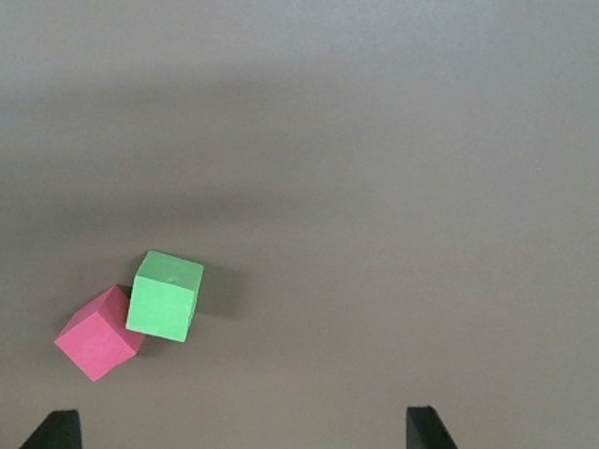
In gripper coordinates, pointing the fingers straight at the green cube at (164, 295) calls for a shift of 9.7 cm to the left and 5.8 cm down.
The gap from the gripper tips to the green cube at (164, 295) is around 37.7 cm.
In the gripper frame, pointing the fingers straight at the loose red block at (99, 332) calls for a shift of 16.5 cm to the left and 9.8 cm down.
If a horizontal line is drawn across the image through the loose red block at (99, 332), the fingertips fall below it.
